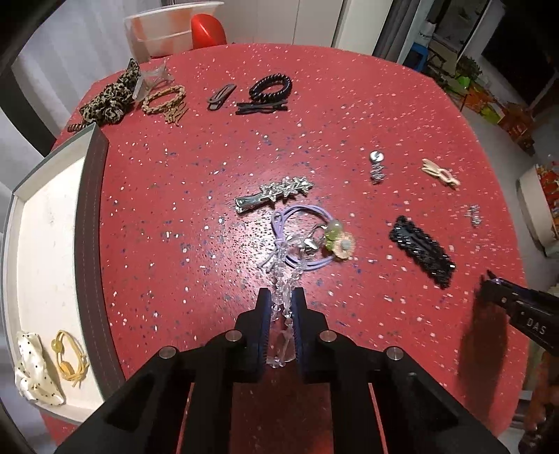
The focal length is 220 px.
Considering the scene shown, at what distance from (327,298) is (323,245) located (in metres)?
0.040

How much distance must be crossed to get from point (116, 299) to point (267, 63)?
13.68 inches

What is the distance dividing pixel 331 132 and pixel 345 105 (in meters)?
0.062

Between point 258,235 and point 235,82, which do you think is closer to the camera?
point 258,235

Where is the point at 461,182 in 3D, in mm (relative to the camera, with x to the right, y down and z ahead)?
(238, -73, 205)

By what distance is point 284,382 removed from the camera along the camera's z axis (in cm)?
12.6

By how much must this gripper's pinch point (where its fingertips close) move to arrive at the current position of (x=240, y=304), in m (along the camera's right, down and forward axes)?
(-0.028, 0.011, 0.011)

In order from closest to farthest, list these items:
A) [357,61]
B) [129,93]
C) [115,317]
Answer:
[115,317] < [129,93] < [357,61]

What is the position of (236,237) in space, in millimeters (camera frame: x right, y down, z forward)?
(-33, 0, 156)

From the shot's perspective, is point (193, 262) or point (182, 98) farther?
point (182, 98)

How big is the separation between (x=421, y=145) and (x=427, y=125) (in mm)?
62

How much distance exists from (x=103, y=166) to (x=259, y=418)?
27.6 centimetres

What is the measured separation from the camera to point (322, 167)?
18.3 centimetres

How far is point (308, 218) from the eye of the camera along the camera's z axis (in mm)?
166

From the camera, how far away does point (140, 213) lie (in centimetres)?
15.5

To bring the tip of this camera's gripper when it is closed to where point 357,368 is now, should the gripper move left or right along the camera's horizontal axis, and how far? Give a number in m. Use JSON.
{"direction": "right", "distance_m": 0.024}

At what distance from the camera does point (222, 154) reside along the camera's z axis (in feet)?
0.586

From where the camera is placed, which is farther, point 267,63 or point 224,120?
point 267,63

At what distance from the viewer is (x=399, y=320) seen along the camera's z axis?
0.146m

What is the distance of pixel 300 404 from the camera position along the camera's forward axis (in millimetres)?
121

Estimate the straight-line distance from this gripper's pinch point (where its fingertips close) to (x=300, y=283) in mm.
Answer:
23

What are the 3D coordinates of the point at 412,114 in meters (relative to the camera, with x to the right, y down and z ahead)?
(0.190, -0.180, 0.235)

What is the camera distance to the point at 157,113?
0.194 meters

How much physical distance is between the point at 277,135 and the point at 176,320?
0.181 meters

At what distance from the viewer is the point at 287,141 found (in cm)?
18.9

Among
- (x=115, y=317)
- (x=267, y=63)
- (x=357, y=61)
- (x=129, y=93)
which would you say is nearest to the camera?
(x=115, y=317)

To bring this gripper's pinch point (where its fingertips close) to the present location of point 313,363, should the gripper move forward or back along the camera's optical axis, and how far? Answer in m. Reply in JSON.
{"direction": "back", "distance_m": 0.067}
